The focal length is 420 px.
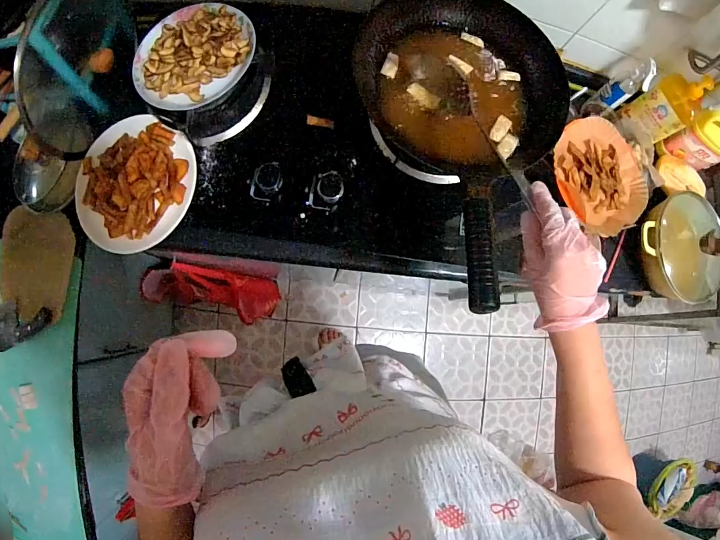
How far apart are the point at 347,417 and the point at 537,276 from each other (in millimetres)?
227

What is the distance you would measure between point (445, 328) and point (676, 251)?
2.990 ft

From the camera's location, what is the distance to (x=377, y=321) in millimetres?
1479

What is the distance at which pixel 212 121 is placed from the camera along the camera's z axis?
1.987ft

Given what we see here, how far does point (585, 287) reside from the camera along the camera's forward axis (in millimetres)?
359

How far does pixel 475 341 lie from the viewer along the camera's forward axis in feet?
4.971

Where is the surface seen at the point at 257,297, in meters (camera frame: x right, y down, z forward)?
(-0.288, 0.079, 1.137)

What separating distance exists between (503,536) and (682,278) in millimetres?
834

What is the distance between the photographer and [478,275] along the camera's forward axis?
1.391 feet

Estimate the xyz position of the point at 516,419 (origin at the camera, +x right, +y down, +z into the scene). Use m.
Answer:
(0.596, 0.596, 1.474)

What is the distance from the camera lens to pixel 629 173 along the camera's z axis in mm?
702

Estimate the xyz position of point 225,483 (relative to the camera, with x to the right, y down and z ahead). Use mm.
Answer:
(-113, 171, 292)

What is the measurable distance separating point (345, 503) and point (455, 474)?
3.05 inches

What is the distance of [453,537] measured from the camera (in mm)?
205

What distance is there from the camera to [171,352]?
0.847 ft

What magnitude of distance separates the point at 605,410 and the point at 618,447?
0.161ft

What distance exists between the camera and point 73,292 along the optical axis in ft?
2.105
